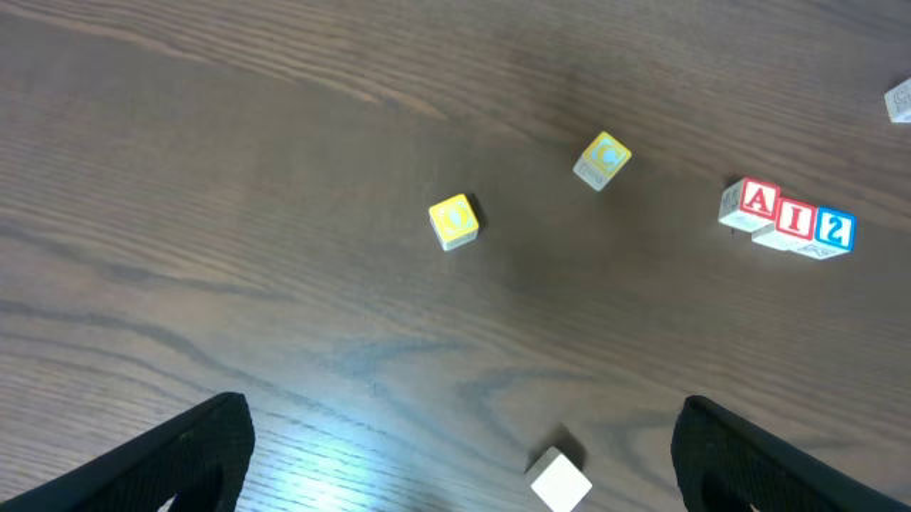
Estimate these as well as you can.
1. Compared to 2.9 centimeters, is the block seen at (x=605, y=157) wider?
Yes
